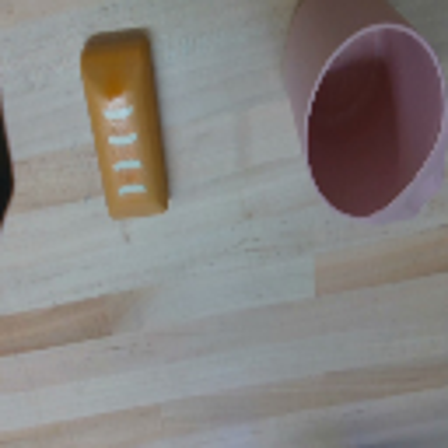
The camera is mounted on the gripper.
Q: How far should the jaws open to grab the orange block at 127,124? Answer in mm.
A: Approximately 46 mm.
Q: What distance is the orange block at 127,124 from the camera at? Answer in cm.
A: About 30.2 cm from the camera.
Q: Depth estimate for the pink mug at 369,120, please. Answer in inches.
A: I'd say 12.3 in.
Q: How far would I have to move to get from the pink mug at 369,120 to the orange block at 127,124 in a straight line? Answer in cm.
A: I get 17.2 cm.
